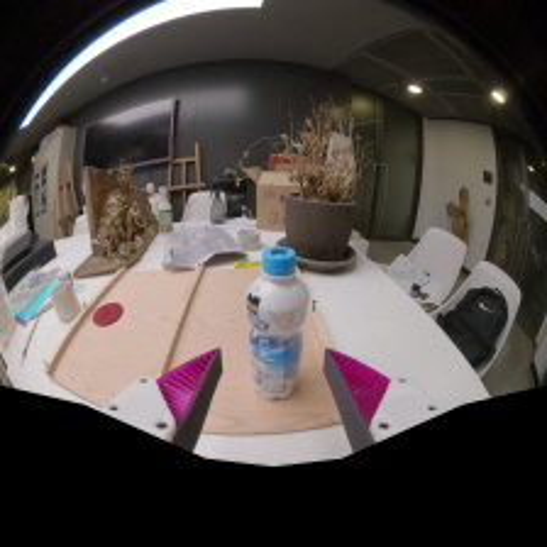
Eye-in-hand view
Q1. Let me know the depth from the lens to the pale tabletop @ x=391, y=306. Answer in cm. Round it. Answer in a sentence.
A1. The range from the camera to the pale tabletop @ x=391, y=306 is 47 cm.

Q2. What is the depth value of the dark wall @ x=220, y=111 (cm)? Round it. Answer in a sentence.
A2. The distance from the camera to the dark wall @ x=220, y=111 is 197 cm.

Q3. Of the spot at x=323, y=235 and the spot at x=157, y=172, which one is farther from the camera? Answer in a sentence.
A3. Of the spot at x=157, y=172 and the spot at x=323, y=235, the one with the larger depth is the spot at x=157, y=172.

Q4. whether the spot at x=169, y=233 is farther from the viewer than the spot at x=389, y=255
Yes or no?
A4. no

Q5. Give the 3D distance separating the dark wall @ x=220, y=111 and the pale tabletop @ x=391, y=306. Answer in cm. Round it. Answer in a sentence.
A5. Taking depth into account, the dark wall @ x=220, y=111 and the pale tabletop @ x=391, y=306 are 270 cm apart.

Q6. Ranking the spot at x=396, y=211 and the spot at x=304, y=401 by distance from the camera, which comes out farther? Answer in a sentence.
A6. Of the pair the spot at x=396, y=211 and the spot at x=304, y=401, the one farther out is the spot at x=396, y=211.

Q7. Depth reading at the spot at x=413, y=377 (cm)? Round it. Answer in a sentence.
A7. In camera coordinates, the spot at x=413, y=377 has a depth of 27 cm.

